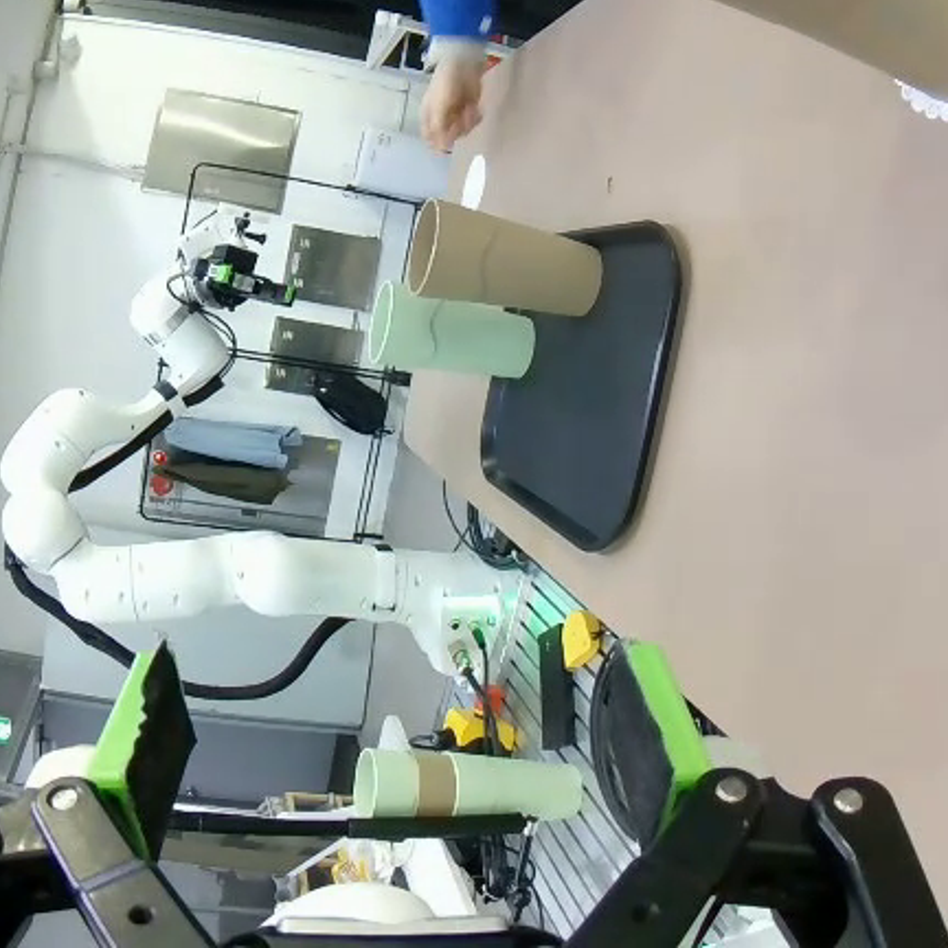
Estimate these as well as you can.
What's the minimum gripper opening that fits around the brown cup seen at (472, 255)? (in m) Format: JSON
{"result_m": 0.073}

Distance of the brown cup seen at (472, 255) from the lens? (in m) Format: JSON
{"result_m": 0.631}

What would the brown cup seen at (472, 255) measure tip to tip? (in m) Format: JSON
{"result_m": 0.167}

